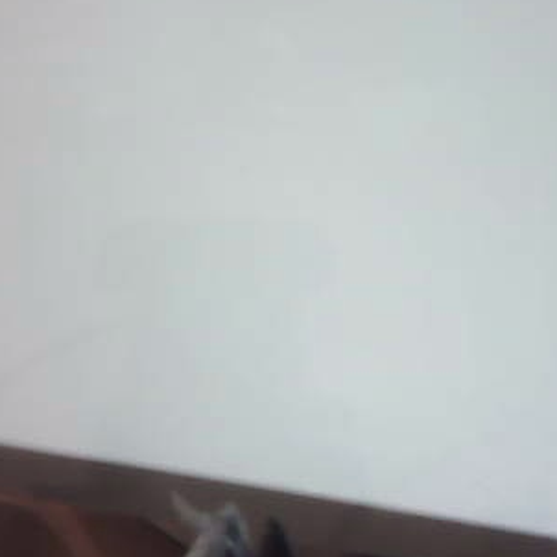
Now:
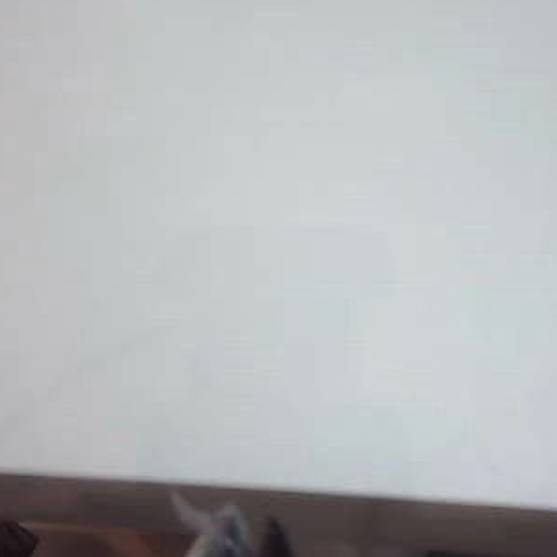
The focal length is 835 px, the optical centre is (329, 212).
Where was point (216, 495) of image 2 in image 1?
[202, 490]
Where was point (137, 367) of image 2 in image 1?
[138, 357]
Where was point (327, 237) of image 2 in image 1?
[332, 246]
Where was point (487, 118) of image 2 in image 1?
[493, 146]
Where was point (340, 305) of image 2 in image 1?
[341, 316]
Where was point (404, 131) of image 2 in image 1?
[412, 149]
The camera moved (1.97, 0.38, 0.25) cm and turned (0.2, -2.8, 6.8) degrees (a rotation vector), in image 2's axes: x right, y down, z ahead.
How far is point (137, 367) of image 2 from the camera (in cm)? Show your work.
Match in image 1: (138, 357)
Lens distortion: small
Without the rotation = (138, 357) rotated by (-0.2, 2.8, -6.8) degrees = (199, 378)
Parallax in x = 199 - 137 = 62 px
Pixels from centre = 199 - 329 = -130 px
Depth = (focal length · move right - pixels from centre · move ahead) / parallax = (835 · 1.97 - (-130) · 0.25) / 62 = (1644.95 - (-32.5)) / 62 = 1677.45 / 62 = 27.1 cm
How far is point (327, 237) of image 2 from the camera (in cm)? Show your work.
Match in image 1: (332, 246)
Lens distortion: small
Without the rotation = (332, 246) rotated by (-0.2, 2.8, -6.8) degrees = (377, 246)
Parallax in x = 377 - 327 = 50 px
Pixels from centre = 377 - 329 = 48 px
Depth = (focal length · move right - pixels from centre · move ahead) / parallax = (835 · 1.97 - 48 · 0.25) / 50 = (1644.95 - 12) / 50 = 1632.95 / 50 = 32.7 cm
